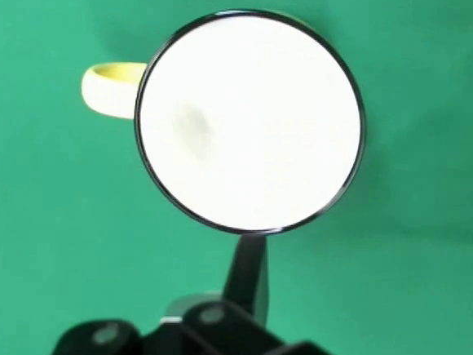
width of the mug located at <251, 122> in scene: 10 cm
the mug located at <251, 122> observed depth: 25 cm
